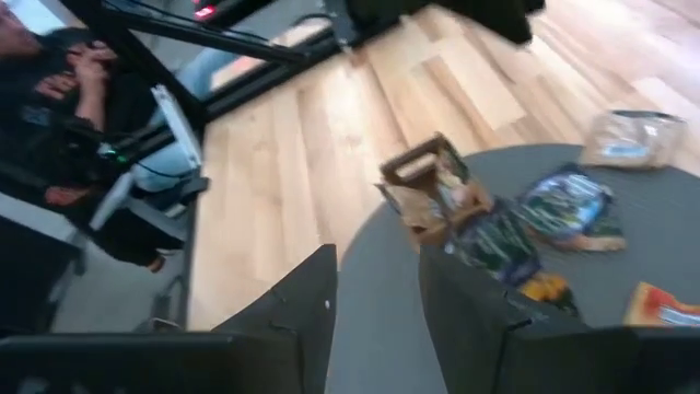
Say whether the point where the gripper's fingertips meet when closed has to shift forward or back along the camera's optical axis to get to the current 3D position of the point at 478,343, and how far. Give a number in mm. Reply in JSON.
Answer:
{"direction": "back", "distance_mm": 40}

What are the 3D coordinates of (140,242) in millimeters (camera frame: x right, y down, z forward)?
(-802, 169, 1371)

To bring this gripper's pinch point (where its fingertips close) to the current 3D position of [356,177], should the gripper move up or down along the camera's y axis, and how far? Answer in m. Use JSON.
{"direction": "up", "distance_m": 0.045}

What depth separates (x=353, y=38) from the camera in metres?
0.594

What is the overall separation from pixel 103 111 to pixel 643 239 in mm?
1399

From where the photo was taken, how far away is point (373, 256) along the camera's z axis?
0.377 metres

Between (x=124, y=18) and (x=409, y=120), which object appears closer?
(x=409, y=120)

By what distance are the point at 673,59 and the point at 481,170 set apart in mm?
219

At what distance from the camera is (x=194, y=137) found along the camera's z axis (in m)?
0.642

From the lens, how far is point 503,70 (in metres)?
0.444

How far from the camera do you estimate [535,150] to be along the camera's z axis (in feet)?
1.196

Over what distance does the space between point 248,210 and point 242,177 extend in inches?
2.83

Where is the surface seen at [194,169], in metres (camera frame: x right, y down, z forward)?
(-0.268, -0.053, 0.620)

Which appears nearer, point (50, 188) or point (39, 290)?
point (50, 188)

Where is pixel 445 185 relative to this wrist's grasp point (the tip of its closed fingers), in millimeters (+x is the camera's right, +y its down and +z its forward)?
(85, -32, 233)

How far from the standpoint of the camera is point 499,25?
0.740 feet

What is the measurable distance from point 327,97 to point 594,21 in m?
0.366

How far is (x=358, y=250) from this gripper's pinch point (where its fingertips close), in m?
0.282

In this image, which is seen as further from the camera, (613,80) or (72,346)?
(613,80)

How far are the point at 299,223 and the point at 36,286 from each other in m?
2.196

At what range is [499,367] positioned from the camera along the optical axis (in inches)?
2.46

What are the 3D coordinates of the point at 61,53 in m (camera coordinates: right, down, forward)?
(-0.993, -0.509, 1.223)

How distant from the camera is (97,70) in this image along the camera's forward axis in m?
1.158

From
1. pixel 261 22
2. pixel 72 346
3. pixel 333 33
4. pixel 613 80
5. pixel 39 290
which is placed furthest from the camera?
pixel 39 290

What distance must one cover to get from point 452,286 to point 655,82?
0.417 m

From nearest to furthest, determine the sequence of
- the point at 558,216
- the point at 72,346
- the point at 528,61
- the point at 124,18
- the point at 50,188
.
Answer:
the point at 72,346 < the point at 558,216 < the point at 528,61 < the point at 124,18 < the point at 50,188

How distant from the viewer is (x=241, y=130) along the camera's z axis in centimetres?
62.4
